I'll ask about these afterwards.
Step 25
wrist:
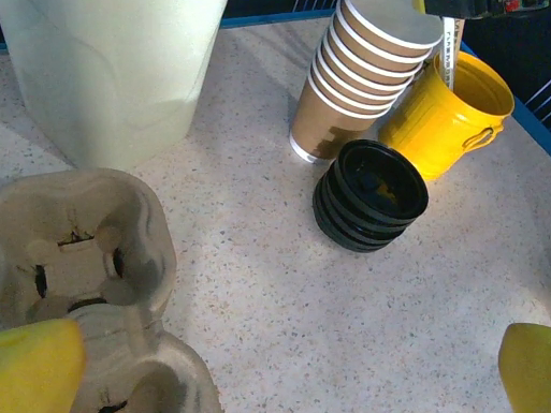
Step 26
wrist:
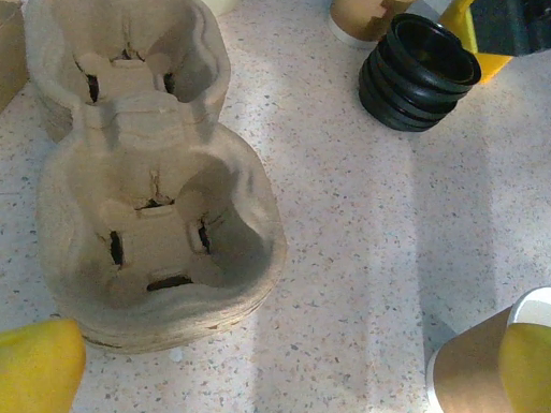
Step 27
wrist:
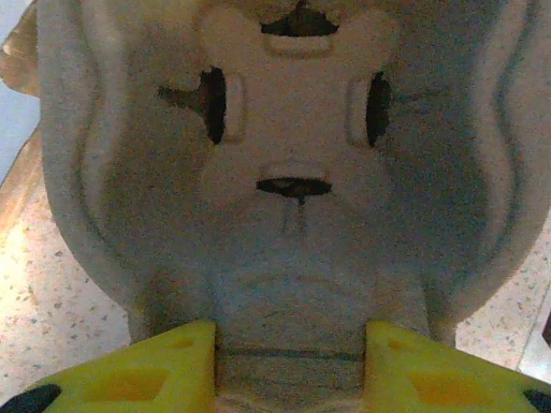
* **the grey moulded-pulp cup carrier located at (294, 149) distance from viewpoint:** 0.14 m
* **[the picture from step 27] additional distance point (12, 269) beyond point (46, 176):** 0.10 m
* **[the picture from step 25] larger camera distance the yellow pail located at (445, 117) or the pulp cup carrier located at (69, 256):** The yellow pail
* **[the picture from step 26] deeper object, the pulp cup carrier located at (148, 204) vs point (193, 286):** The pulp cup carrier located at (148, 204)
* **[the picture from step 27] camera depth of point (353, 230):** 0.11 m
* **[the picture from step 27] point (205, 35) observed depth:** 0.12 m
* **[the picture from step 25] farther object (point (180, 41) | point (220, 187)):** Point (220, 187)
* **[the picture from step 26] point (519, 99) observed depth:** 0.48 m
